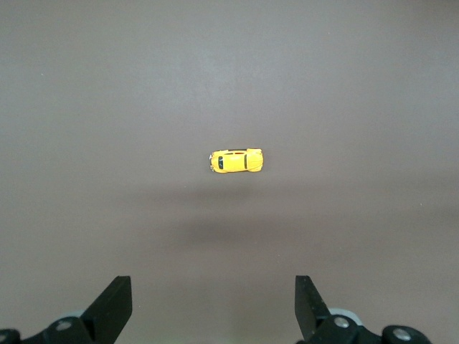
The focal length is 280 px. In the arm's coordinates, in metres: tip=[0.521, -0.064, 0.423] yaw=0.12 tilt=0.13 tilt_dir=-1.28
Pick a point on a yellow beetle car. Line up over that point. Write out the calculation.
Yellow beetle car: at (228, 160)
Where the gripper would land: (221, 163)
Gap right in the picture ≈ 0.013 m
Gap up in the picture ≈ 0.006 m
Picture right, in the arm's axes = (cos(yaw), sin(yaw)) = (cos(0.12), sin(0.12)) = (0.993, 0.120)
Picture up, in the arm's axes = (-sin(yaw), cos(yaw)) = (-0.120, 0.993)
Move = gap right · picture right + gap up · picture up = 0.013 · (0.993, 0.120) + 0.006 · (-0.120, 0.993) = (0.012, 0.008) m
Target = tip + move = (0.521, -0.064) + (0.012, 0.008) = (0.533, -0.056) m
Length of the move = √(0.012² + 0.008²) = 0.014 m
Lined up before moving (within 0.02 m)? 0.014 < 0.02, so yes
